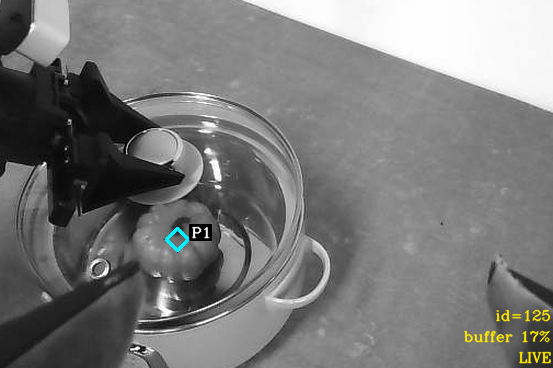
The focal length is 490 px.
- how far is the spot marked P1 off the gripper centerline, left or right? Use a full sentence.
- The sideways correction needed to align the end effector with the spot marked P1 is 0.128 meters left.
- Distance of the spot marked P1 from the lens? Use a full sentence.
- Judging by eye, the spot marked P1 is 0.456 meters from the camera.
